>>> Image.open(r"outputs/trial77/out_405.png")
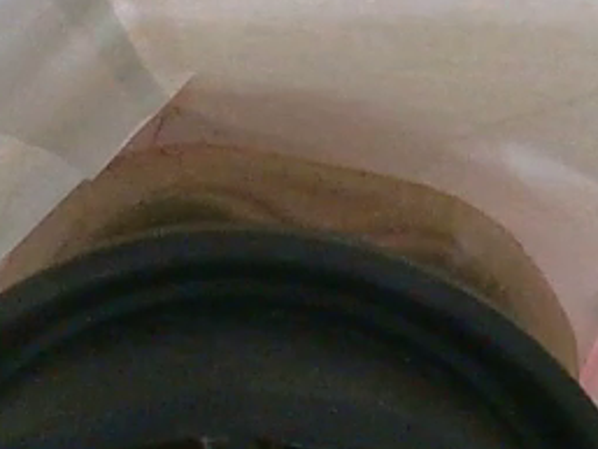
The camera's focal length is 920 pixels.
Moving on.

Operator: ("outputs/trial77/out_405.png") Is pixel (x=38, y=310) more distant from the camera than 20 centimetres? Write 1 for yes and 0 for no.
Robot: 0
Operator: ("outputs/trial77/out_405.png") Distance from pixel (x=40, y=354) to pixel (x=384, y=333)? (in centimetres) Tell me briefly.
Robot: 3.4 centimetres or so.
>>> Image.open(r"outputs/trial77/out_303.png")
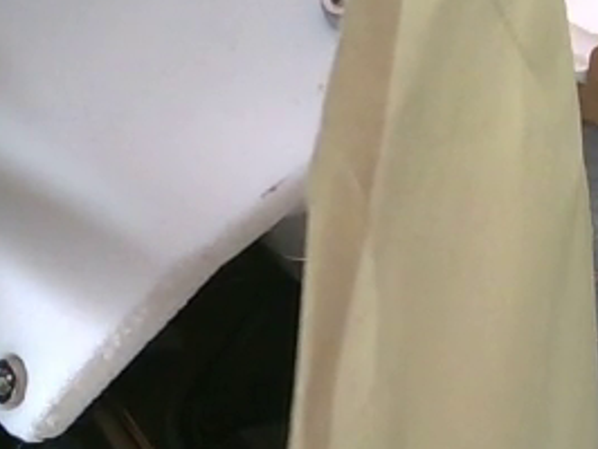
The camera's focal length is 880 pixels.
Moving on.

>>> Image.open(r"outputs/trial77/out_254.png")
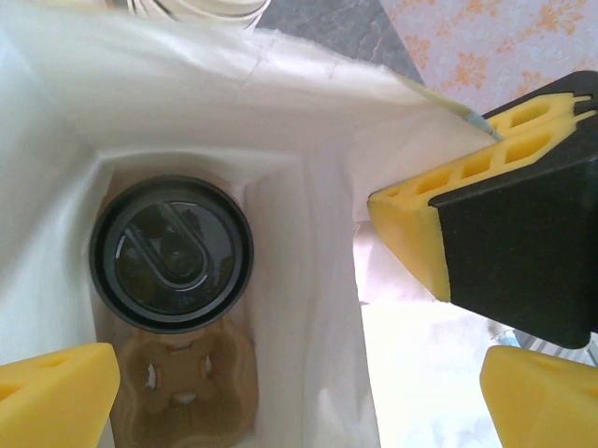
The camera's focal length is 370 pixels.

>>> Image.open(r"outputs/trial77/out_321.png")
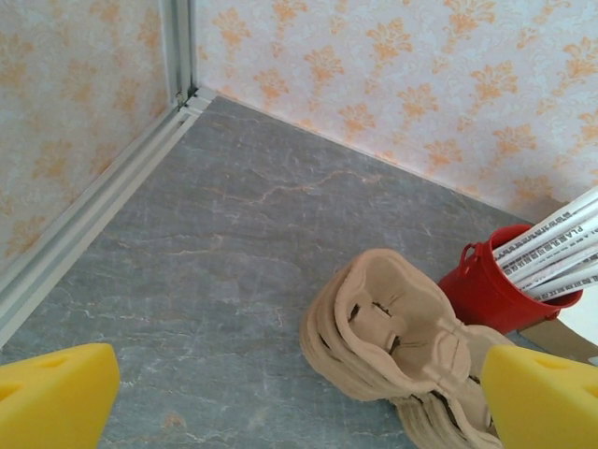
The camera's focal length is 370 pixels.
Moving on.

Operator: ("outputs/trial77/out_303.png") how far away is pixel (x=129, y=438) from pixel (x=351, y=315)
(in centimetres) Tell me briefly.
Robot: About 5.6 centimetres.
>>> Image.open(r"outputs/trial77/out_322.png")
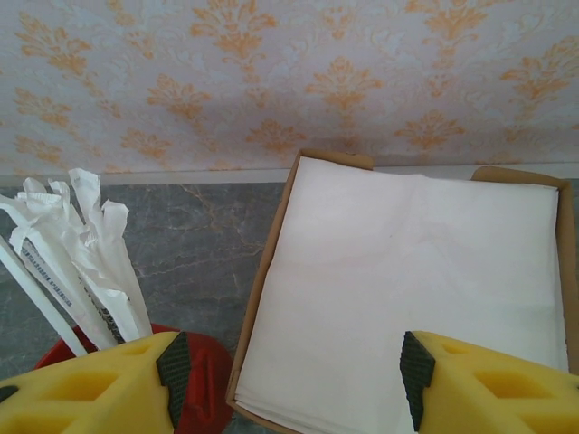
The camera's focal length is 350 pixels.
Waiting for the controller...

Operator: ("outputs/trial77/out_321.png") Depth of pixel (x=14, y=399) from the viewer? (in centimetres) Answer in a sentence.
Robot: Its depth is about 6.4 centimetres.
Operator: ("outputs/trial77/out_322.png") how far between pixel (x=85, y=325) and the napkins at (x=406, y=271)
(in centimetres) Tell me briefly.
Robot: Best guess: 20.9 centimetres.
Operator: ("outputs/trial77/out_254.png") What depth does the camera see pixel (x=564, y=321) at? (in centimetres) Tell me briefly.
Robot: Depth: 9.1 centimetres.
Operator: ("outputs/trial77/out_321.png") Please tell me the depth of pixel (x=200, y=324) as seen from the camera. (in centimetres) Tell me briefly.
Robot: 38.0 centimetres, roughly.
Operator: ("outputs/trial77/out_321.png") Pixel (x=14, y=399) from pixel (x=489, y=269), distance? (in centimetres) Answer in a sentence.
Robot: It comes to 38.2 centimetres.
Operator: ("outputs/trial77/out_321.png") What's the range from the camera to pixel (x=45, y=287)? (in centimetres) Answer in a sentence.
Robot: Its depth is about 37.1 centimetres.
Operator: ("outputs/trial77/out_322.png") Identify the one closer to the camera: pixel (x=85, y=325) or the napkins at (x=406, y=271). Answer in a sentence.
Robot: The nearer one is pixel (x=85, y=325).
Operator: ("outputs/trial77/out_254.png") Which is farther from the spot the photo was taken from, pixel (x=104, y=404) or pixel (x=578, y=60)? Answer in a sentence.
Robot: I think pixel (x=578, y=60).
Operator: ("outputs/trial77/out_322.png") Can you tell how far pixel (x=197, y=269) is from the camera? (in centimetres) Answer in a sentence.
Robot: It's 34.5 centimetres away.
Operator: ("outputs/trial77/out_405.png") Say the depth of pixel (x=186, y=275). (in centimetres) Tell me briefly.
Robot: 9.0 centimetres or so.
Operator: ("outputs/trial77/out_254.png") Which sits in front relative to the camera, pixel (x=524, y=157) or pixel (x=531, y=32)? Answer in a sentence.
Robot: The nearer one is pixel (x=524, y=157).
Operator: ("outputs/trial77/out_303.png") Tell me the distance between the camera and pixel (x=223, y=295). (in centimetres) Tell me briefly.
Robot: Estimated at 13.4 centimetres.
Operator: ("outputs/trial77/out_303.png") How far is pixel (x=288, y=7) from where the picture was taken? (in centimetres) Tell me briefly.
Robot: Around 9.8 centimetres.
